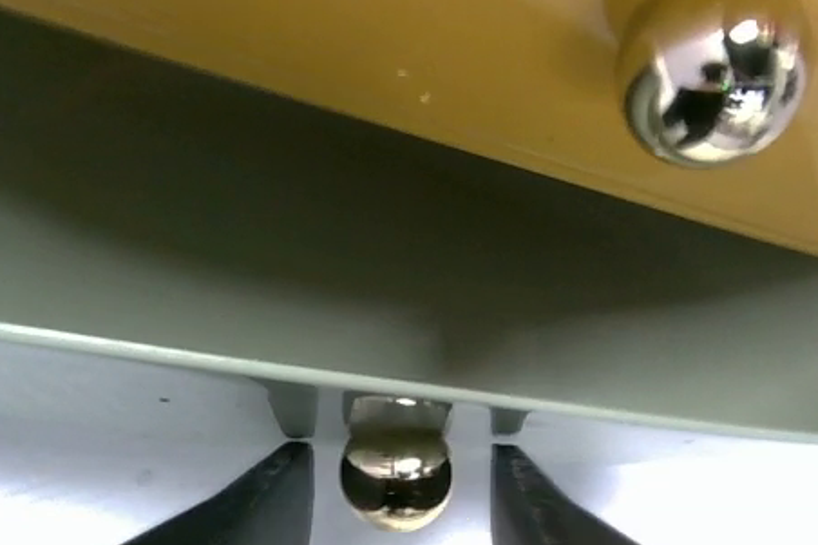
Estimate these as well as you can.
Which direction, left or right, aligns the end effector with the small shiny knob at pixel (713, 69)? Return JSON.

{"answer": "right"}

